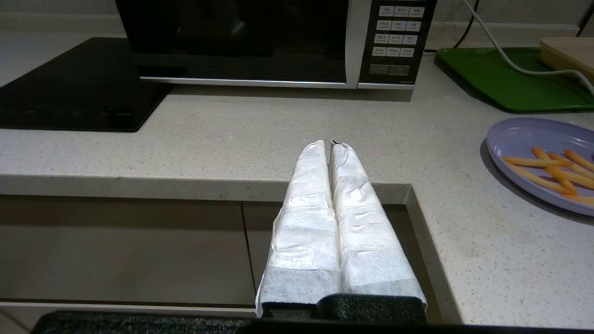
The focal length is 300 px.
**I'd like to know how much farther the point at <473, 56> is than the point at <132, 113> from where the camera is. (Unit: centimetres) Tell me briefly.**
About 21 cm.

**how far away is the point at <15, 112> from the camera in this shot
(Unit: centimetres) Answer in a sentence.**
That's 50 cm.

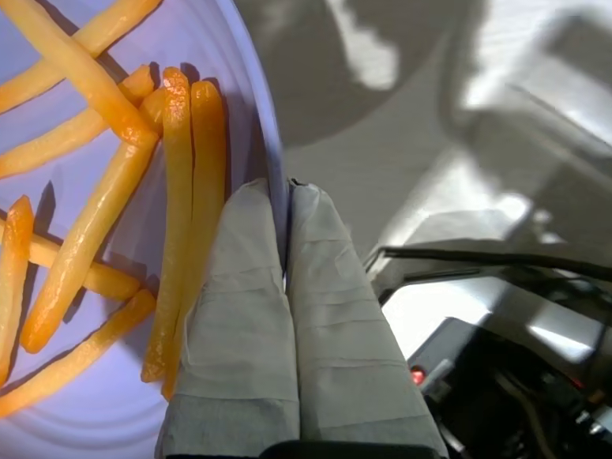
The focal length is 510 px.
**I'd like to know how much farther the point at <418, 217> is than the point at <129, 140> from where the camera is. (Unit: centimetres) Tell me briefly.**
About 14 cm.

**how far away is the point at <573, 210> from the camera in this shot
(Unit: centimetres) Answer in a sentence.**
That's 26 cm.

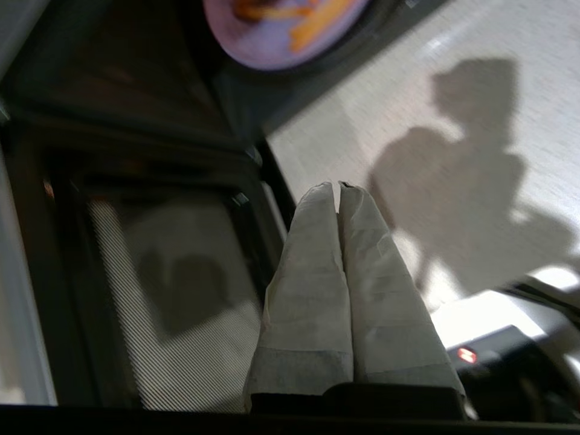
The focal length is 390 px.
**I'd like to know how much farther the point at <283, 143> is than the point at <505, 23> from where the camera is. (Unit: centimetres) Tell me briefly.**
About 11 cm.

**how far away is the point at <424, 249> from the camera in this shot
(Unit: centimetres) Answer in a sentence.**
That's 36 cm.

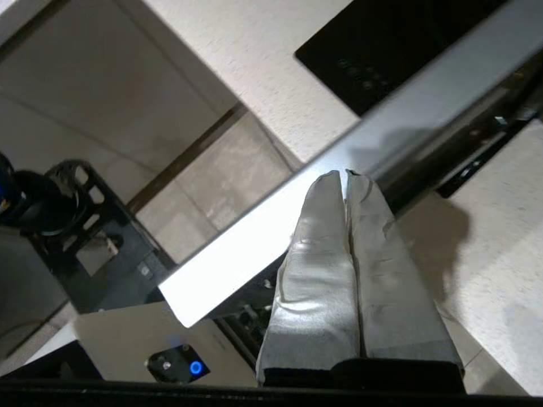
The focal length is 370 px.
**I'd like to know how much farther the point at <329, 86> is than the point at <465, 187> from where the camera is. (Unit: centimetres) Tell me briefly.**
About 8 cm.

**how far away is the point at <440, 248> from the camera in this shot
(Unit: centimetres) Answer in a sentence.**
That's 43 cm.

